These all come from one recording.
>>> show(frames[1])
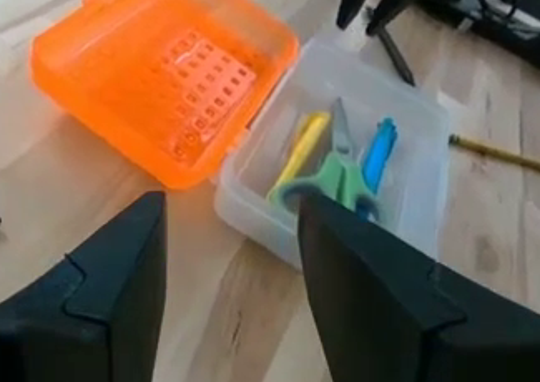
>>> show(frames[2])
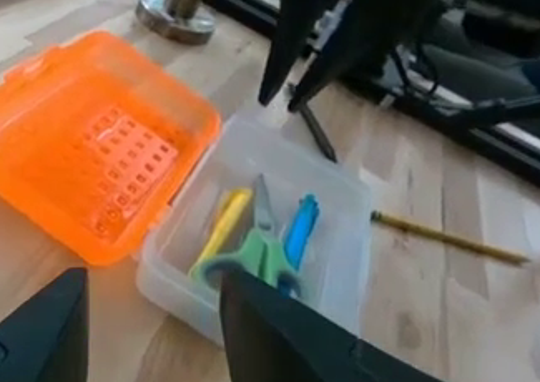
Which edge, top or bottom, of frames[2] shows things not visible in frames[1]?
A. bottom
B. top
B

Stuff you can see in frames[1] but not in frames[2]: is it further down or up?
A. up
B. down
B

